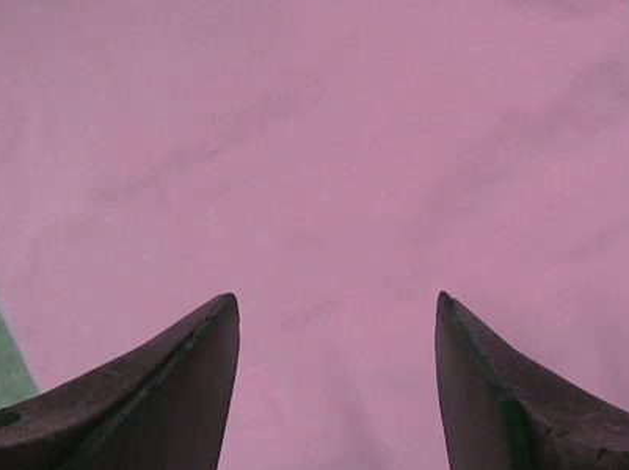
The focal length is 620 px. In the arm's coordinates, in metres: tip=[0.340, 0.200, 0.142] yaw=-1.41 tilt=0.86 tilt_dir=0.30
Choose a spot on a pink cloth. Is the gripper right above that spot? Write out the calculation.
Pink cloth: at (331, 93)
Where the gripper would land: (393, 268)
Gap right in the picture ~ -0.028 m
Gap up in the picture ~ 0.078 m
Picture right, in the arm's axes = (cos(yaw), sin(yaw)) = (cos(-1.41), sin(-1.41)) = (0.160, -0.987)
Picture up, in the arm's axes = (-sin(yaw), cos(yaw)) = (0.987, 0.160)
Move = gap right * picture right + gap up * picture up = -0.028 * (0.160, -0.987) + 0.078 * (0.987, 0.160) = (0.073, 0.040) m
Goal = tip + move = (0.340, 0.200) + (0.073, 0.040) = (0.413, 0.240) m
Length of the move = sqrt(0.073**2 + 0.040**2) = 0.083 m
Lined up (within 0.02 m)? 0.083 >= 0.02, so no
